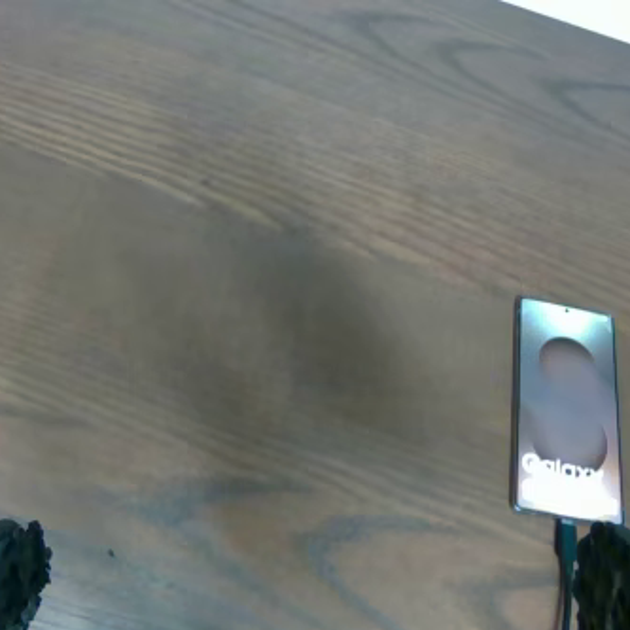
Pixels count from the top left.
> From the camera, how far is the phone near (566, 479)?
16.4 inches
